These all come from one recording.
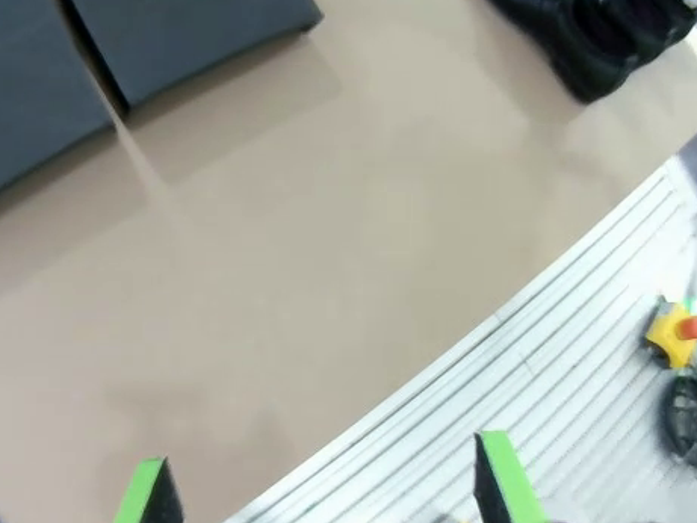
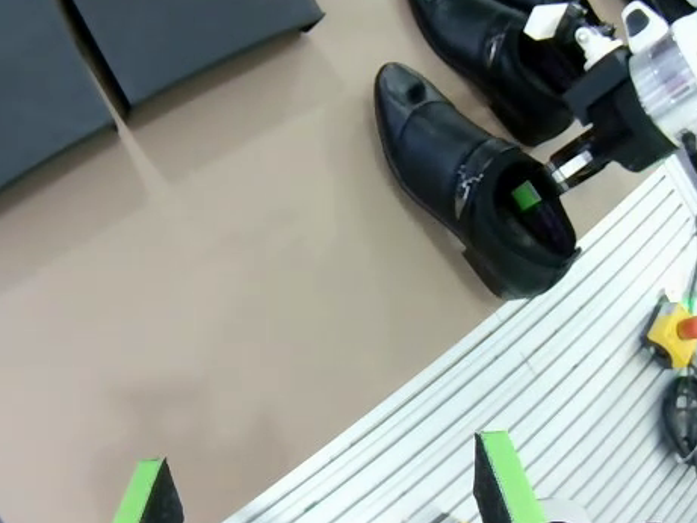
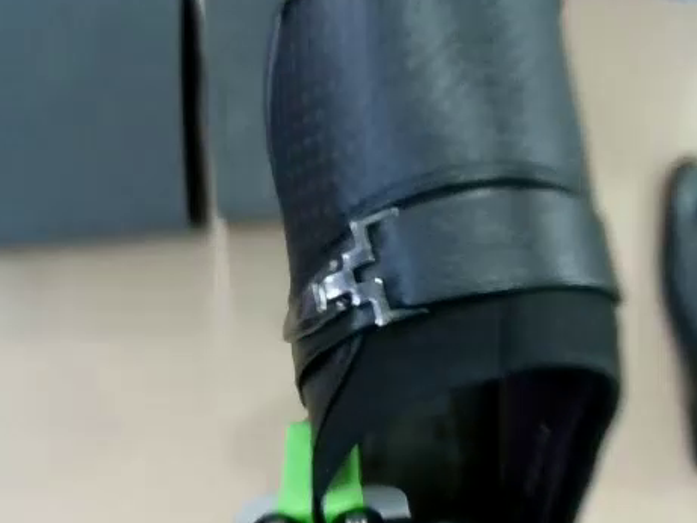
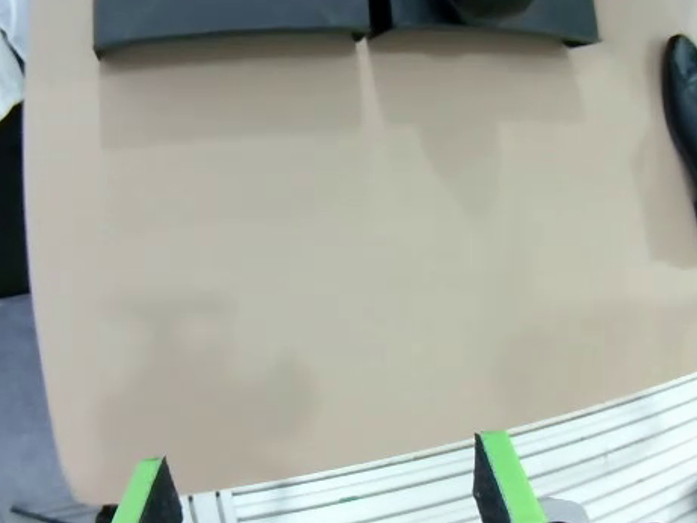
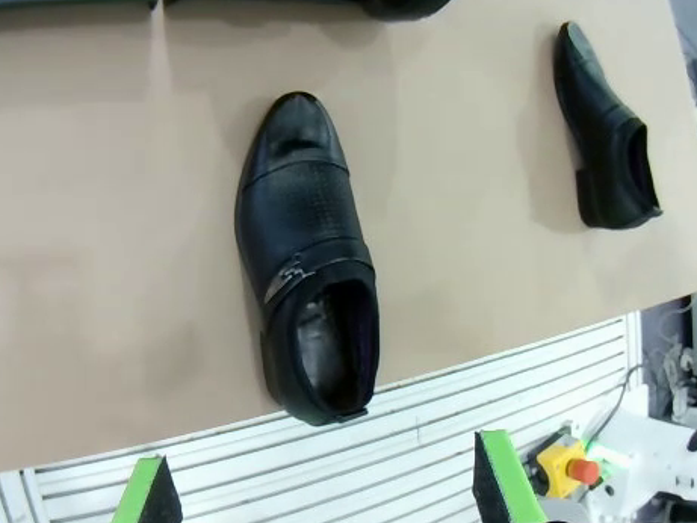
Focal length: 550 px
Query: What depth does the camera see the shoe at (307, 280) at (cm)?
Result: 39.4
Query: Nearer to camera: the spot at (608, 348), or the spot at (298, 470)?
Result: spot at (298, 470)
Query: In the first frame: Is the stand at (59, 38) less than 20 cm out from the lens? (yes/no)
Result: no
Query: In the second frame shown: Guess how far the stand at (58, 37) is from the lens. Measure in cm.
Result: 41.1
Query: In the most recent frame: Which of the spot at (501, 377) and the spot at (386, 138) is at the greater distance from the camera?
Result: spot at (501, 377)
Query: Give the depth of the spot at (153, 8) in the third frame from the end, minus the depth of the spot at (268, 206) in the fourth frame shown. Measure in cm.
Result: -10.1
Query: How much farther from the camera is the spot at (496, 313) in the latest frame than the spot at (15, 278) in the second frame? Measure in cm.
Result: 14.5
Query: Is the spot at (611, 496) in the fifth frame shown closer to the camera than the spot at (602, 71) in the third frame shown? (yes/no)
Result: no
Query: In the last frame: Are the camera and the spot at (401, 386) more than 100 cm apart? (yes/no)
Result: no
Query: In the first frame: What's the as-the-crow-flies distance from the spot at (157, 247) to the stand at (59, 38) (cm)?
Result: 21.6
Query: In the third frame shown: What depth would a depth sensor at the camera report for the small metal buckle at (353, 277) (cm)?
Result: 11.1
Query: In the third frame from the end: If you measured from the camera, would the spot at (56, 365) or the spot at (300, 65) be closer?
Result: spot at (300, 65)
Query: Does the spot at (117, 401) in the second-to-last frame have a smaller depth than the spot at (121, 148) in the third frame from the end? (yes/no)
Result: no
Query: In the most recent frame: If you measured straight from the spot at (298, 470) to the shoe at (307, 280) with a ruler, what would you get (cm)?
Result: 32.8
